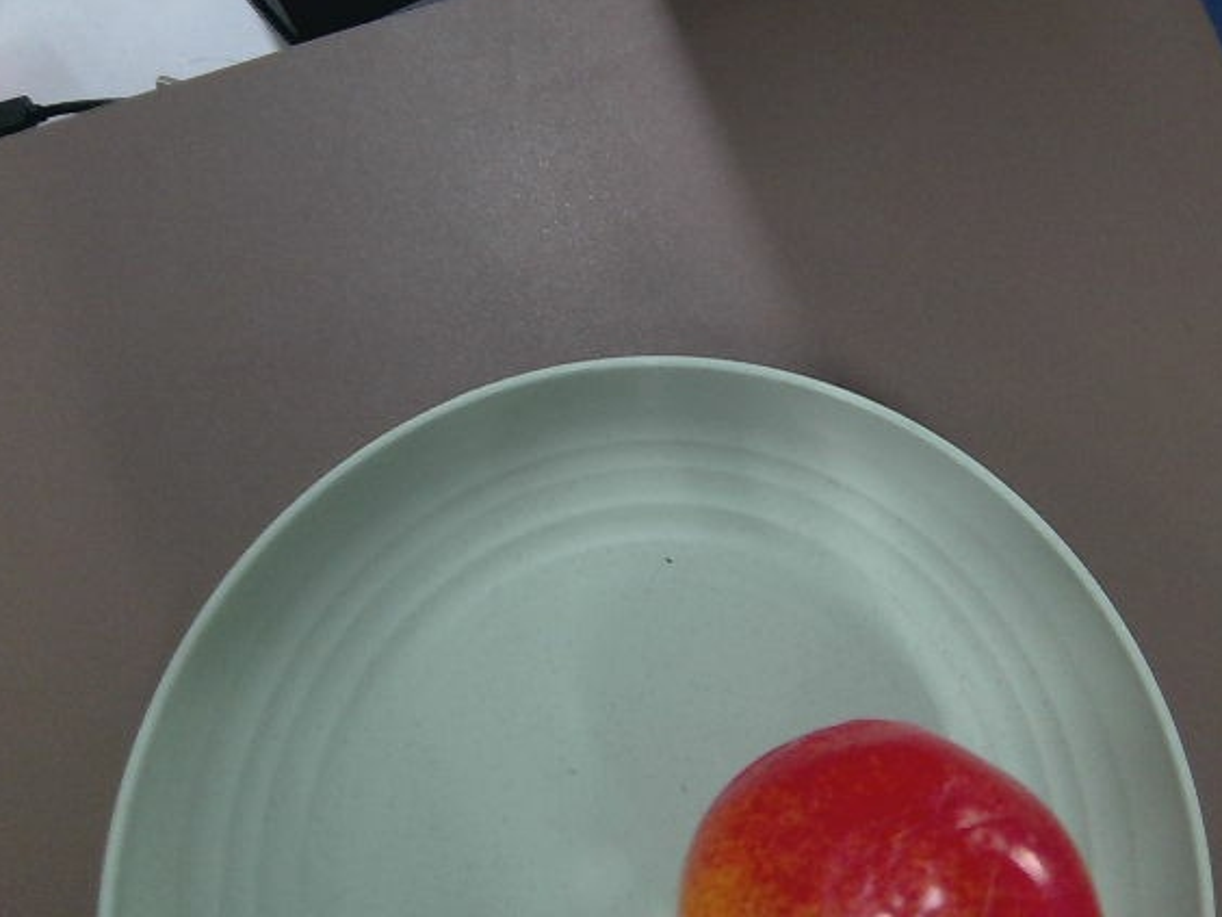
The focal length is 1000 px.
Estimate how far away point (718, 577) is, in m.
0.247
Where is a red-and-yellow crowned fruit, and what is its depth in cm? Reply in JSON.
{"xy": [893, 831], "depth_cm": 16.7}
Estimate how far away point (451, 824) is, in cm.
23.2
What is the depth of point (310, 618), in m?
0.227
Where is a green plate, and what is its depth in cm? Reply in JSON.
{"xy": [525, 636], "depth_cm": 24.2}
